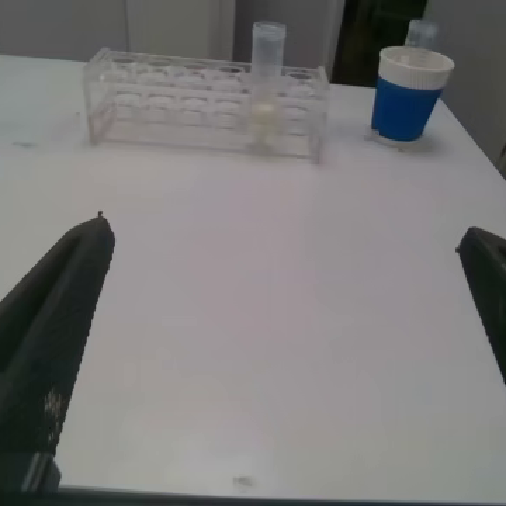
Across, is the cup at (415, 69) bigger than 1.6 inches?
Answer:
yes
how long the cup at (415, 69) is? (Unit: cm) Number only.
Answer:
10
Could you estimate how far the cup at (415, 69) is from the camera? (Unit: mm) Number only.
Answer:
454
